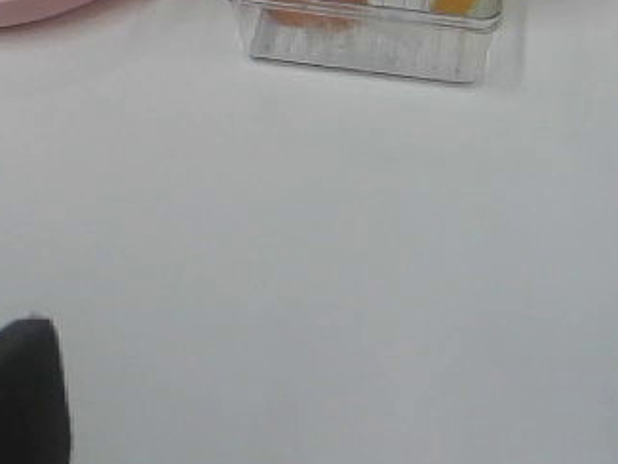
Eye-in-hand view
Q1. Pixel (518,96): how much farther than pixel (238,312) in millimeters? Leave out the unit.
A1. 61

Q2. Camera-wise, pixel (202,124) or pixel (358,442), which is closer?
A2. pixel (358,442)

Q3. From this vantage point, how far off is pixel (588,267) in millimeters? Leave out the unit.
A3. 405

